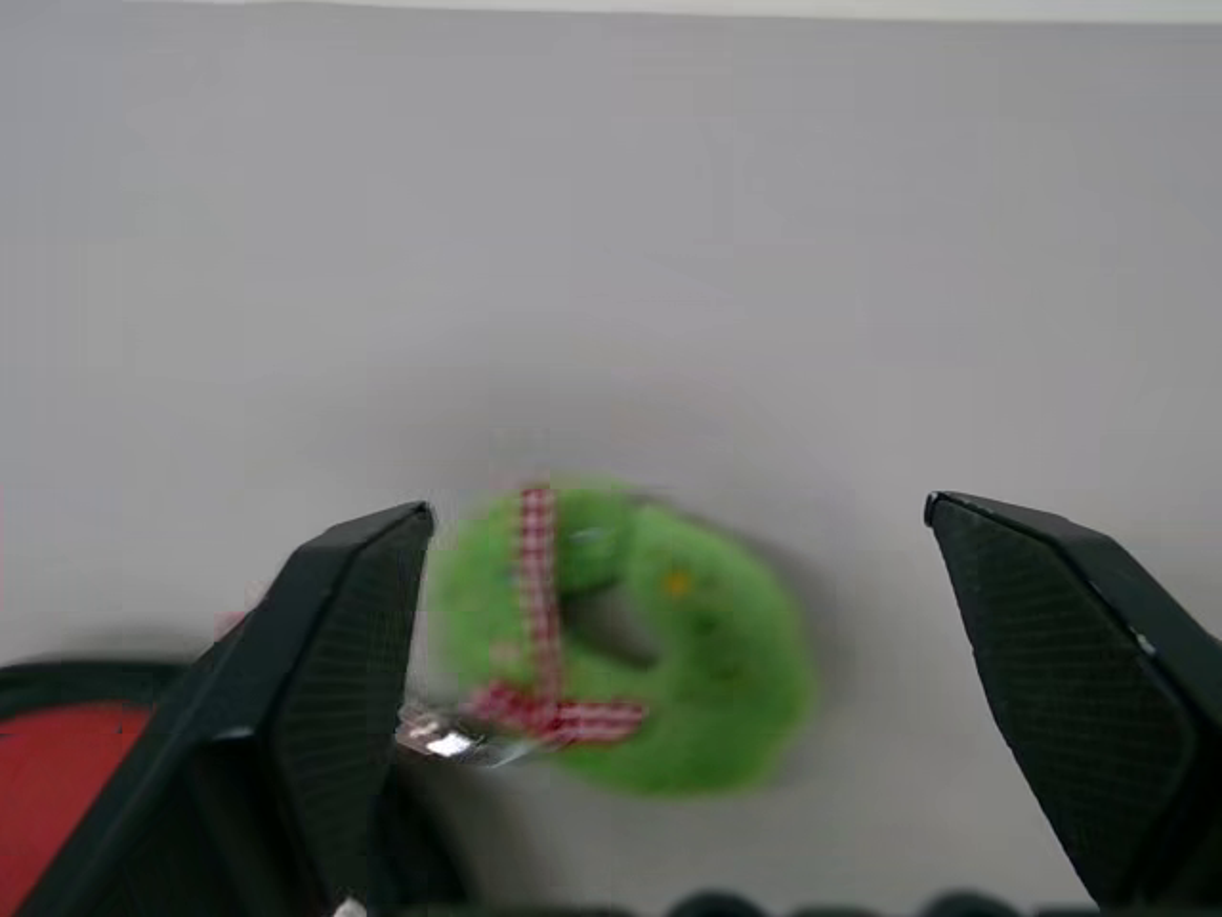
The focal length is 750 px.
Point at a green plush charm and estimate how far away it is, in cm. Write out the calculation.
Position in the image: (701, 721)
Edges: (444, 550), (794, 726)
Size in pixels = sqrt((794 - 444)**2 + (726 - 550)**2) = 392 px
Actual size ~ 8.3 cm
Depth = focal length * actual size / size in pixels = 750 * 8.3 / 392 = 15.9 cm
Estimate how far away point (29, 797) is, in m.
0.16
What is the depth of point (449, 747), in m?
0.15
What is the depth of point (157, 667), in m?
0.17
